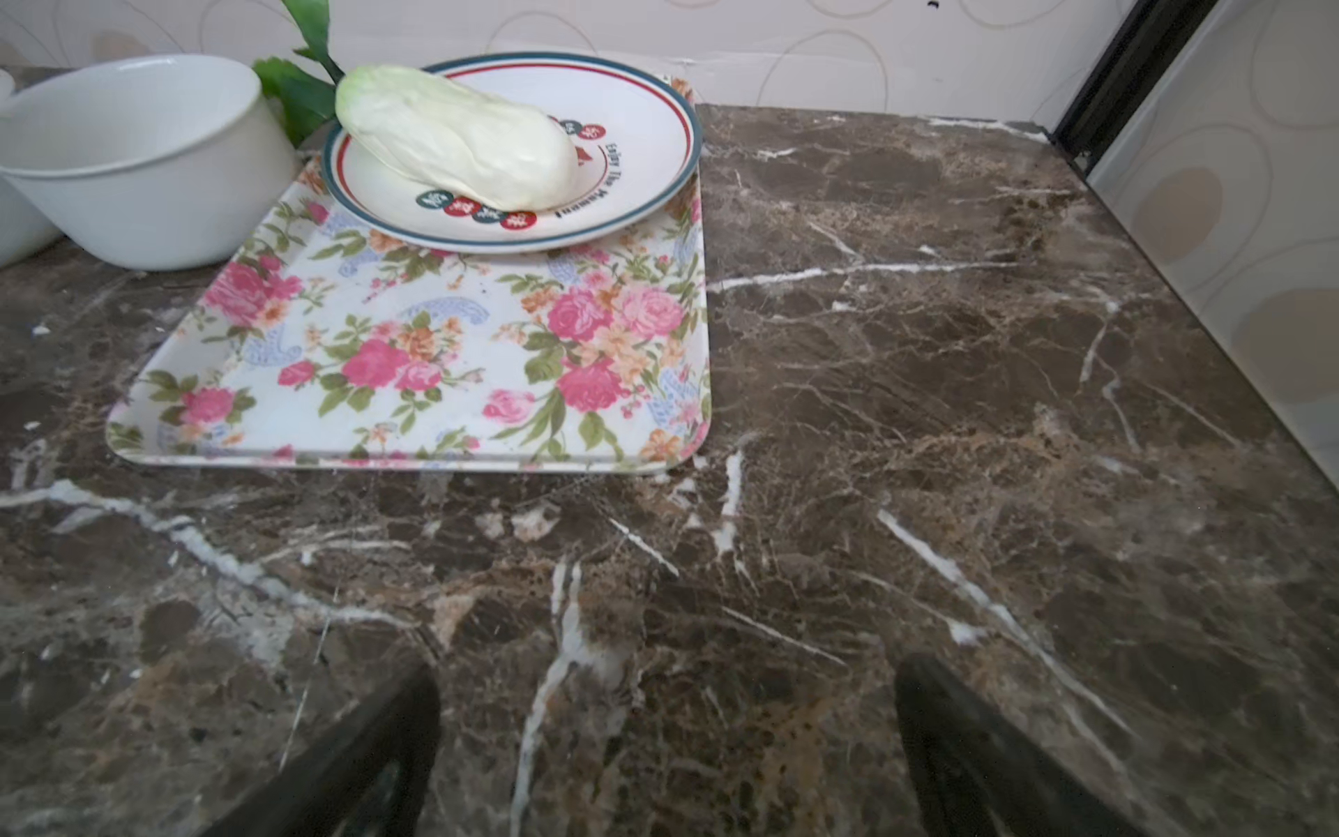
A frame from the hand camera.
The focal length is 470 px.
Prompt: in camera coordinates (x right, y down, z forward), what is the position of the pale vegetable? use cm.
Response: [-9.4, -11.8, 21.7]

